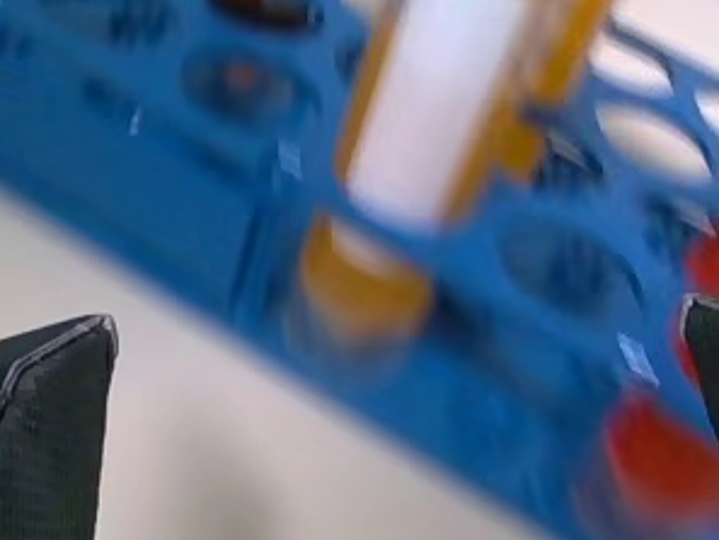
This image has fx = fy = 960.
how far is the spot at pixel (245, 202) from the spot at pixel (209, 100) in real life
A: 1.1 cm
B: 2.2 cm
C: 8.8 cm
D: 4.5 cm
B: 2.2 cm

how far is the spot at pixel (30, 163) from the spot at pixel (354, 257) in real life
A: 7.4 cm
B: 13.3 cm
A: 7.4 cm

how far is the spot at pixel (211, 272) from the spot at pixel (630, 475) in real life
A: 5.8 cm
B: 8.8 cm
B: 8.8 cm

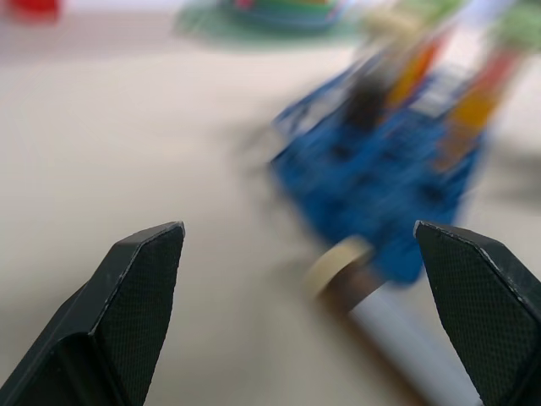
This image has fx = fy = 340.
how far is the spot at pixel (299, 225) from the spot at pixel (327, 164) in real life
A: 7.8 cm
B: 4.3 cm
B: 4.3 cm

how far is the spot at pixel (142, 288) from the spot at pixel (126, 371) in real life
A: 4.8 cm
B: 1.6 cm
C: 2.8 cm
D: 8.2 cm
B: 1.6 cm

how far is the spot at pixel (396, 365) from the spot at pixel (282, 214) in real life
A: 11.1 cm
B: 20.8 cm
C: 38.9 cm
A: 11.1 cm

